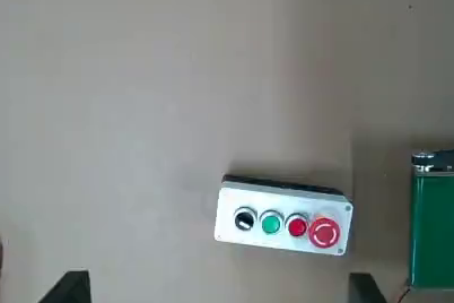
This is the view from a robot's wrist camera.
<question>Would the red mushroom stop button at 325,232 make it through a 20 millimeters-wide passage?</question>
<answer>no</answer>
